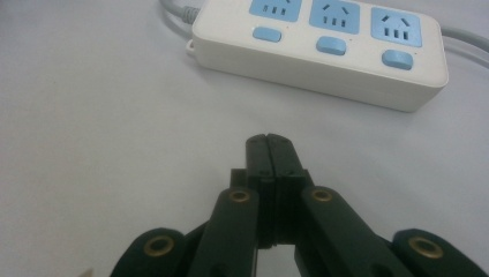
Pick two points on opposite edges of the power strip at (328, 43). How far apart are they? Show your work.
Physical span ≈ 16.5 cm
Edges: (198, 15), (447, 70)
Apparent span = √((447 − 198)² + (70 − 15)²) = 255 px
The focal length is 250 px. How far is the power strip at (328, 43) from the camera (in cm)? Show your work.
Depth = focal length × physical span / apparent span = 250 × 16.5 / 255 = 16.2 cm
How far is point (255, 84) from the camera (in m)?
0.18
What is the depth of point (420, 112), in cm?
17.7
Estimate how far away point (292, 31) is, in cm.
16.6
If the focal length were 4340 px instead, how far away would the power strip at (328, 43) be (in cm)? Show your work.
Depth = focal length × physical span / apparent span = 4340 × 16.5 / 255 = 280.8 cm
